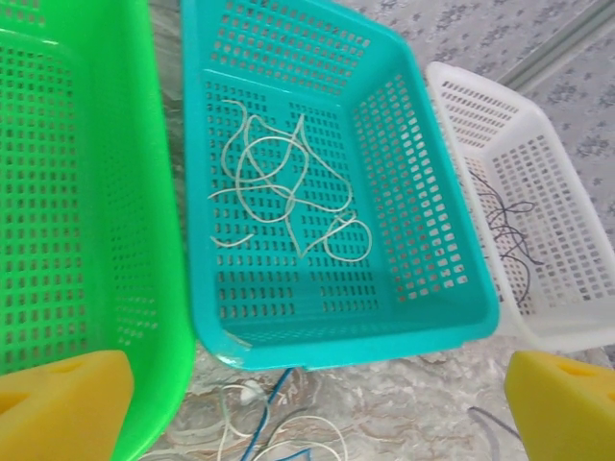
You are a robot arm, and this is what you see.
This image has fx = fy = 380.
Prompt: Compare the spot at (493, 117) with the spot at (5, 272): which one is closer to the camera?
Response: The spot at (5, 272).

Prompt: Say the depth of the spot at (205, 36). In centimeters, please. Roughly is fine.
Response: Around 37 cm.

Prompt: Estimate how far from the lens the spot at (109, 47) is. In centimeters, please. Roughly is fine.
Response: Around 29 cm.

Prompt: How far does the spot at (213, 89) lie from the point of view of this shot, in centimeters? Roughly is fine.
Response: Around 40 cm.

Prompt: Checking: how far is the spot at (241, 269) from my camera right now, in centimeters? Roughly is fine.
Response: Around 33 cm.

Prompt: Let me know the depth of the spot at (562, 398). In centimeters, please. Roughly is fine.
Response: Around 7 cm.

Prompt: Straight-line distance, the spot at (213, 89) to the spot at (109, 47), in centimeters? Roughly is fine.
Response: Around 12 cm.

